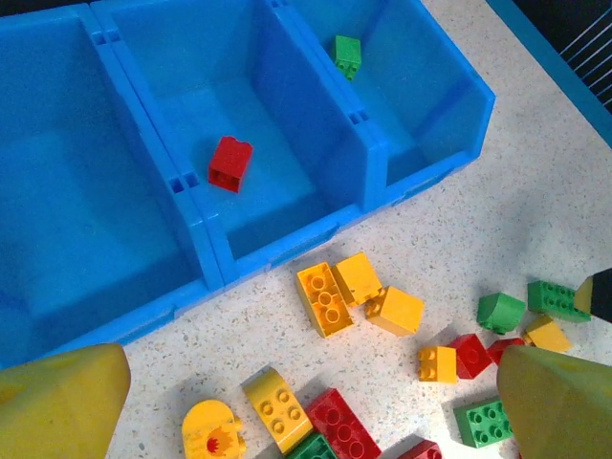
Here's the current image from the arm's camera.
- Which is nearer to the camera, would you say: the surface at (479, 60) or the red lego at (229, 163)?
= red lego at (229, 163)
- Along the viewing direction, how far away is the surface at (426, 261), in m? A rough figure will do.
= 0.41
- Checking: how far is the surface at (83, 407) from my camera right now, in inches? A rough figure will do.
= 3
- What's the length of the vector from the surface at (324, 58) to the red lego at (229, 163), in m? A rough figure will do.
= 0.13
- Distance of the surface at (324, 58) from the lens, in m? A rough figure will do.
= 0.32
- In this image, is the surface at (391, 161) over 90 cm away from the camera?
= no
